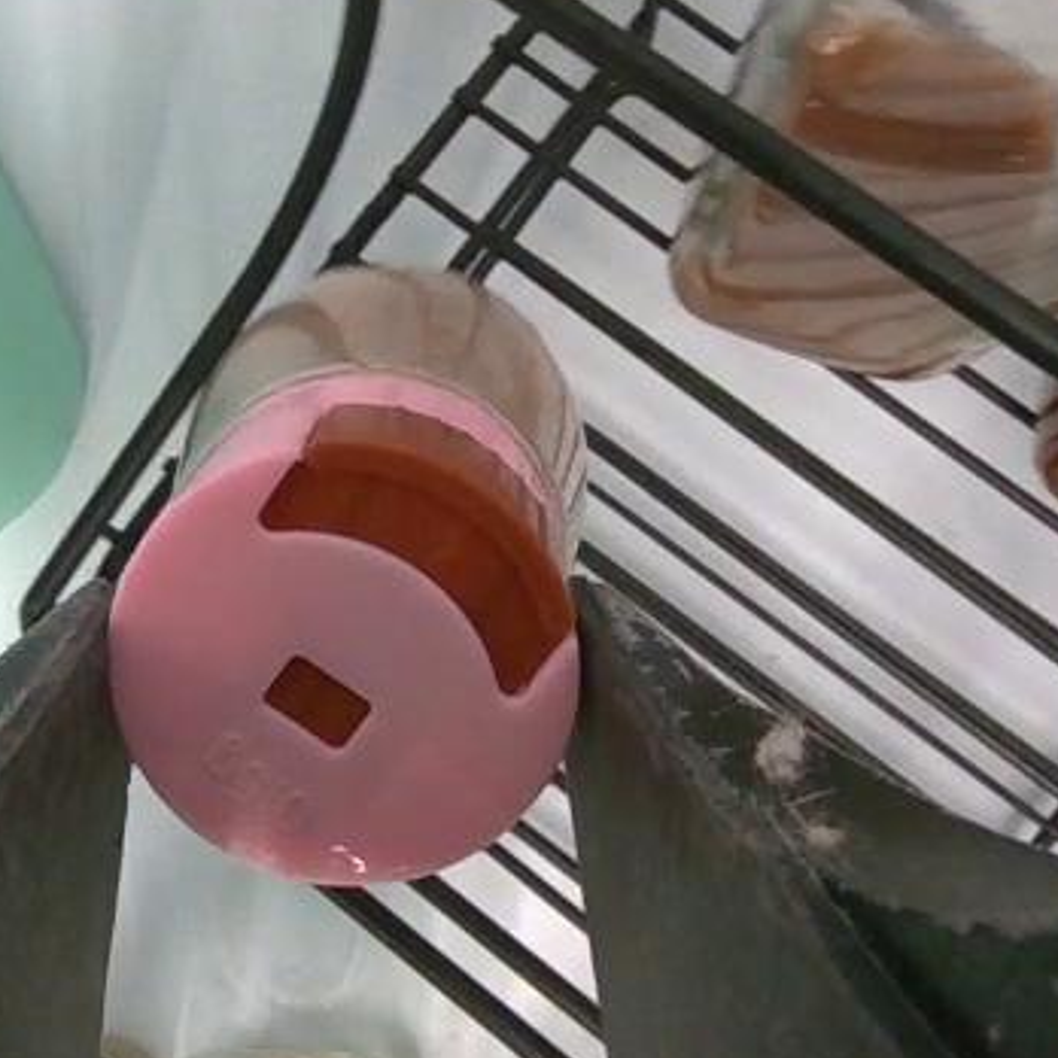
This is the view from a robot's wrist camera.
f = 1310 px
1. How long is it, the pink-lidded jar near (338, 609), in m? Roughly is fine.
0.07 meters end to end.
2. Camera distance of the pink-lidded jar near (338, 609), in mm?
Roughly 123 millimeters from the viewpoint.
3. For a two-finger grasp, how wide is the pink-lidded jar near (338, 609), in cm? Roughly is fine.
4 centimeters
